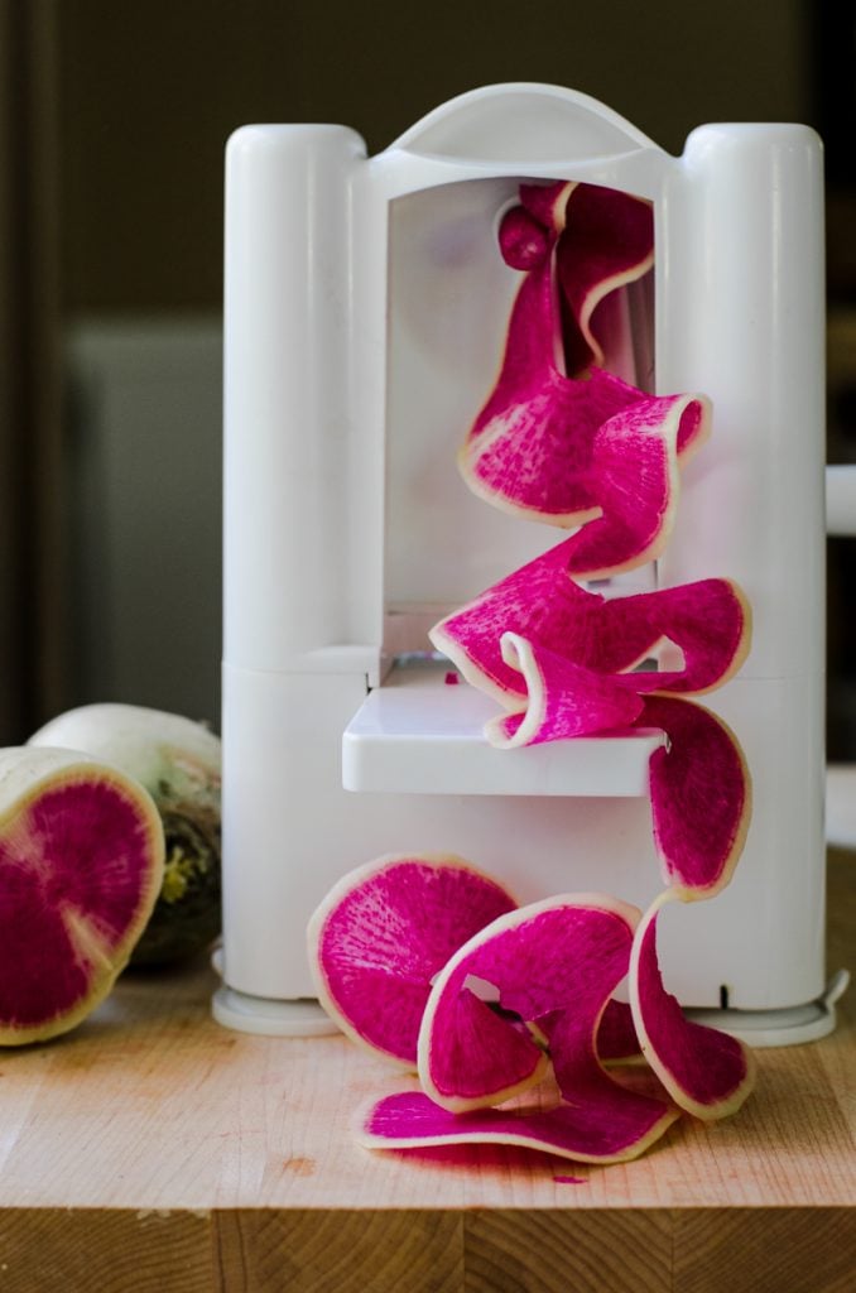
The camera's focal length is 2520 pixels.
Taking its longest dimension, the radish slice at column 517, row 1129 measures about 0.064 m.
The distance between the lens and the curved top arch at column 523, row 128 is 0.591 m.
The vertical support column at column 285, row 539 has a width of 0.028 m.
From the lens, the white spiralizer at column 422, row 543 is about 0.625 m away.
A ruler laid along the vertical support column at column 285, row 539 would read about 0.213 m.
End to end, the curved top arch at column 523, row 128 spans about 0.061 m.
The breadth of the white spiralizer at column 422, row 543 is about 0.140 m.
